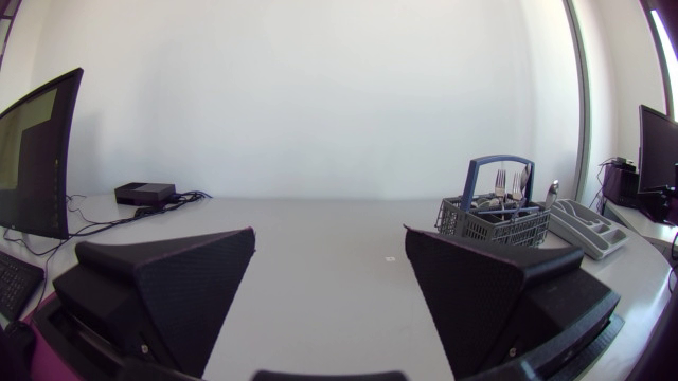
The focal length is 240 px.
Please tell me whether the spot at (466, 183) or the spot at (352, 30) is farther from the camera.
The spot at (352, 30)
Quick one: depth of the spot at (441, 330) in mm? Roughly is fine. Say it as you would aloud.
Sixty-seven millimetres
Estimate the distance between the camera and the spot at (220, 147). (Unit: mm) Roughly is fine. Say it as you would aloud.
Seven hundred seventy-five millimetres
